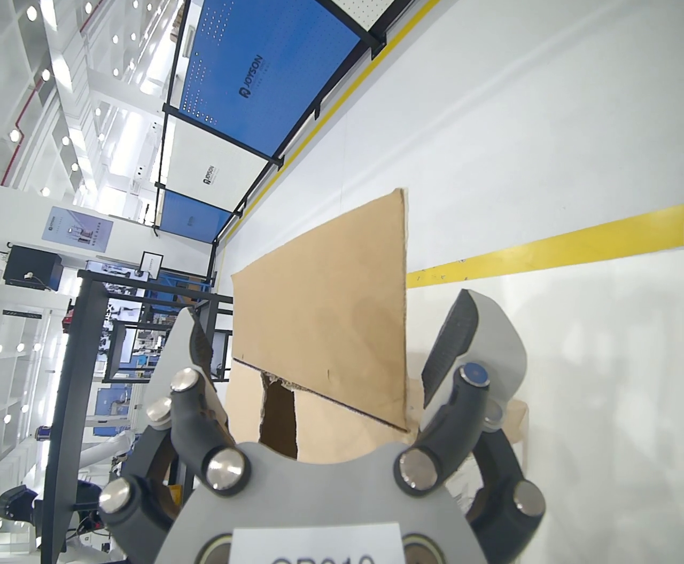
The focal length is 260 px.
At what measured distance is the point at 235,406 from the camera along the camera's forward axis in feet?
1.048

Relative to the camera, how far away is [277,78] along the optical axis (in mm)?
1969

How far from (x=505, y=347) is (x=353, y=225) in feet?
0.328

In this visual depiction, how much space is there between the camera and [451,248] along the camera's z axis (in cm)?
93.0

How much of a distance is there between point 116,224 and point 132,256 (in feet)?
1.373

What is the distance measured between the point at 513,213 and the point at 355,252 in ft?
2.851

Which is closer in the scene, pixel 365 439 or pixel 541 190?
pixel 365 439

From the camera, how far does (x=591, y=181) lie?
2.088 feet

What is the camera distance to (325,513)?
5.2 centimetres

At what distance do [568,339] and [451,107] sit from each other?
4.154 feet

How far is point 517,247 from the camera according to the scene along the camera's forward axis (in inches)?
29.71

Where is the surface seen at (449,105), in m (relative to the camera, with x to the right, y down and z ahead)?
(0.520, -0.802, 1.103)

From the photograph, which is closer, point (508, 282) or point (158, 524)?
point (158, 524)

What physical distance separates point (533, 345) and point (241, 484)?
24.6 cm

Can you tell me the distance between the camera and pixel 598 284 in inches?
7.10

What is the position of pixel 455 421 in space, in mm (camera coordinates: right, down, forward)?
(31, 36, 66)

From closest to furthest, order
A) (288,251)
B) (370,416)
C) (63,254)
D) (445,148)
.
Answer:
(370,416)
(288,251)
(445,148)
(63,254)

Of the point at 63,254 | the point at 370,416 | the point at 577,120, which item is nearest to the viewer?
the point at 370,416

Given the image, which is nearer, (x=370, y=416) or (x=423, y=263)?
(x=370, y=416)

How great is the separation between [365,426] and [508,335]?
0.096 metres

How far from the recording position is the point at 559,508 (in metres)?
0.176

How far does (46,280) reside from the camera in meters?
2.630

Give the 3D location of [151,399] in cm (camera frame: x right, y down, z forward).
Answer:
(-5.6, 3.6, 7.9)
